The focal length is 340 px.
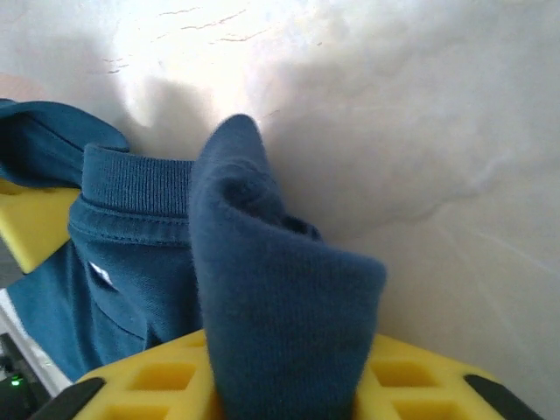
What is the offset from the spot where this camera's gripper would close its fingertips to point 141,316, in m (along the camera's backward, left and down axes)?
(-0.020, 0.046, -0.001)

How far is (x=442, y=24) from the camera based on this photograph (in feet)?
0.21

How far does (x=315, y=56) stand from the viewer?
0.275 feet

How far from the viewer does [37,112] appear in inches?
5.31

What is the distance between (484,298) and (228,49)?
9.3 centimetres

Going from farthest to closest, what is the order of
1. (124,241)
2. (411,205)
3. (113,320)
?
(113,320)
(124,241)
(411,205)

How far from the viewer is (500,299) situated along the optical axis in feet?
0.23

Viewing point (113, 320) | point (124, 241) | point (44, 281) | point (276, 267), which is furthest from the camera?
point (44, 281)

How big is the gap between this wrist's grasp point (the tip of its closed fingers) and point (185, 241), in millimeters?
39

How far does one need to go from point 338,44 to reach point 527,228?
0.06 metres

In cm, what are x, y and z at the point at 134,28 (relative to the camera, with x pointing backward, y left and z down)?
(-12.6, 5.2, -6.8)

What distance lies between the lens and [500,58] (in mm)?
61

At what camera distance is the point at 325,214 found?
9.3cm

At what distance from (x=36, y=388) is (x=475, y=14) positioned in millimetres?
557

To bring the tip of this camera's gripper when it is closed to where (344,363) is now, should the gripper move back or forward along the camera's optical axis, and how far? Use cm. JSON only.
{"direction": "back", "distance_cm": 3.7}

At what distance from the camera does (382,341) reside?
0.08 metres

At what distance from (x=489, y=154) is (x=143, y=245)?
90 millimetres

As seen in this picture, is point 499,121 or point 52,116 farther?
point 52,116

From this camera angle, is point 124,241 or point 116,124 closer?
point 124,241

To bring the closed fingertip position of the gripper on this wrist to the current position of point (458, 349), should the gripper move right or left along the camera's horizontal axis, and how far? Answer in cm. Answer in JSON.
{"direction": "right", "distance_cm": 4.1}

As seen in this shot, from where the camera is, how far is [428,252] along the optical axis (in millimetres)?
78

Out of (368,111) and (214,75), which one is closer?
(368,111)

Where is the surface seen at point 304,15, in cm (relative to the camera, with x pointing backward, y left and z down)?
(-8.3, -0.7, -4.8)

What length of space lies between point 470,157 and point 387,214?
22 mm

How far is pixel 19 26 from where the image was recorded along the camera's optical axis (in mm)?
191

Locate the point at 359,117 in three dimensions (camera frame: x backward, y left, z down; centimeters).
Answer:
(-8.1, -2.0, -2.2)
